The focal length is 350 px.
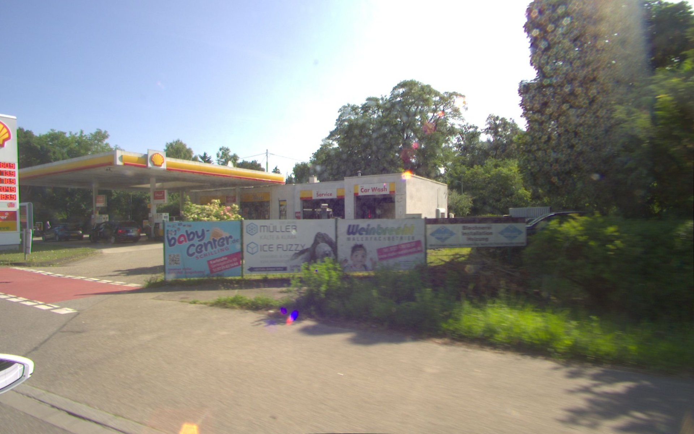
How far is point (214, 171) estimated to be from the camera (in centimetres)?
2713

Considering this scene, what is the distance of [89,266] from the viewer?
1345cm

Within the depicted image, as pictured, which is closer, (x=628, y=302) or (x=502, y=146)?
(x=628, y=302)

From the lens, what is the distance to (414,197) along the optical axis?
27.1 m

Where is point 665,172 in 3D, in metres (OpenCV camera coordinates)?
(5.84, -0.90, 6.53)

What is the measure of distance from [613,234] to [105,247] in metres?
25.2

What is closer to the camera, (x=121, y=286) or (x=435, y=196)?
(x=121, y=286)

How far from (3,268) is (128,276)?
5.66 meters

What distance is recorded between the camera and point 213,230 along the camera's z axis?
30.2 ft

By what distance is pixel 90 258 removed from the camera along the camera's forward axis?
667 inches

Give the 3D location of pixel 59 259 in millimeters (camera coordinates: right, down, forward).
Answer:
(-12893, 1538, 15895)

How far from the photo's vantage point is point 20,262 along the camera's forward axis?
14.4 m

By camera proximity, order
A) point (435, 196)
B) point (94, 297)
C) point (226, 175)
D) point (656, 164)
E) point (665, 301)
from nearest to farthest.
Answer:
point (665, 301), point (656, 164), point (94, 297), point (226, 175), point (435, 196)

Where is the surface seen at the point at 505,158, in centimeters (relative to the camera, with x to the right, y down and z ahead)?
(3463, -1375, 7787)

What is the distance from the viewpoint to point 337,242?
9.51 metres

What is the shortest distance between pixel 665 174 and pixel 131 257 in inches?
776

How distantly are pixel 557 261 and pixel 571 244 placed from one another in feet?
2.03

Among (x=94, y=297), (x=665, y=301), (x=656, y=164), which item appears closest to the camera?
(x=665, y=301)

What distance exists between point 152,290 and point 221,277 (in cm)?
158

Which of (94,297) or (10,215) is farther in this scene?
(10,215)

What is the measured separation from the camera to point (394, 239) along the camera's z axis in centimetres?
973

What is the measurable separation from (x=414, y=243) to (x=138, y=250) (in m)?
17.3

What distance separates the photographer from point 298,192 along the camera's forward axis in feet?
109
